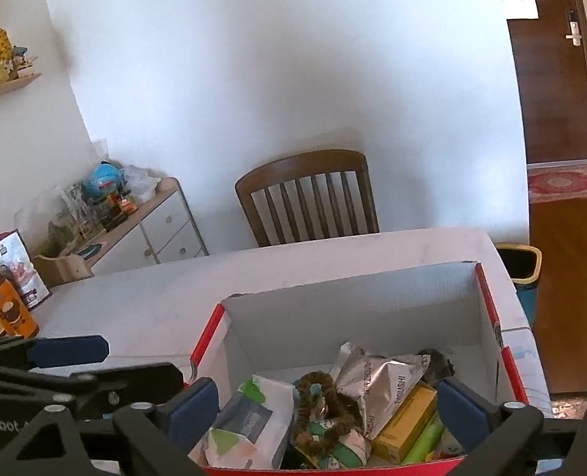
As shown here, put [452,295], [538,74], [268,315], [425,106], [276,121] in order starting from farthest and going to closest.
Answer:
[538,74] > [276,121] > [425,106] > [268,315] > [452,295]

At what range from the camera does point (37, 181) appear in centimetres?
123.6

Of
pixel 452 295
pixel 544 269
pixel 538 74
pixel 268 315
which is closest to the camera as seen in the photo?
pixel 452 295

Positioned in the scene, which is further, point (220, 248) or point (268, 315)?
point (220, 248)

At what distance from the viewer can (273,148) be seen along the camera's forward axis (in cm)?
139.8

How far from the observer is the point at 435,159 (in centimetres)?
128.1

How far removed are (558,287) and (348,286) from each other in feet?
4.965

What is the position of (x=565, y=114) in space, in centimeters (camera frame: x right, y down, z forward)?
(195.9, -99.2, 232.3)

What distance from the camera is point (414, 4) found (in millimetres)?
1051

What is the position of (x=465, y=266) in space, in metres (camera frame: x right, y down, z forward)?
(0.165, 0.025, 0.356)

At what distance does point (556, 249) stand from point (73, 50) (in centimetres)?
241.8

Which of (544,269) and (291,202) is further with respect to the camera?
(544,269)

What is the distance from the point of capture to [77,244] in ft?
4.018

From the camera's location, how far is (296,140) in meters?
1.365

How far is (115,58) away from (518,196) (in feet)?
5.270

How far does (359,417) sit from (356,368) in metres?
0.050

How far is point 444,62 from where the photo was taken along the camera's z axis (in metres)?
1.118

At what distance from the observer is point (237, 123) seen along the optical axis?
54.47 inches

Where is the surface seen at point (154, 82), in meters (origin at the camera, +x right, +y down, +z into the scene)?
(-0.533, -0.602, 1.365)

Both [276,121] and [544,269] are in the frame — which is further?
[544,269]

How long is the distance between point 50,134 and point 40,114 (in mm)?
100

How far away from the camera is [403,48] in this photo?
1131mm

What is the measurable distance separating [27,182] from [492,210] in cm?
168.6
